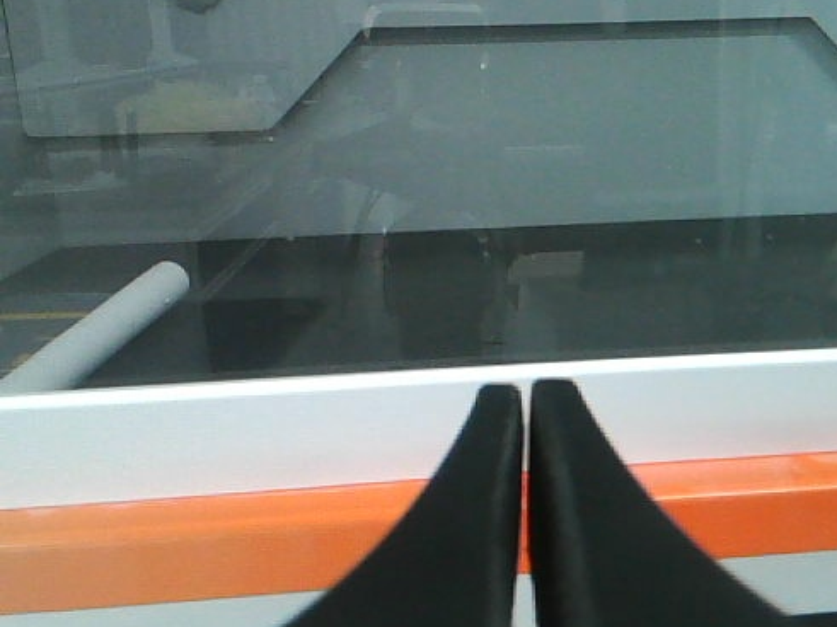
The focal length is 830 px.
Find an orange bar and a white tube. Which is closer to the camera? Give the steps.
Orange bar: pixel (145, 552), depth: about 25.0 cm
White tube: pixel (111, 324), depth: about 60.2 cm
Compare the depths: 25.0 < 60.2
Closer: orange bar
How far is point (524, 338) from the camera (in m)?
0.649
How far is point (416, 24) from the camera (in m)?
0.915
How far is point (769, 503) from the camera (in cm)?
26.7
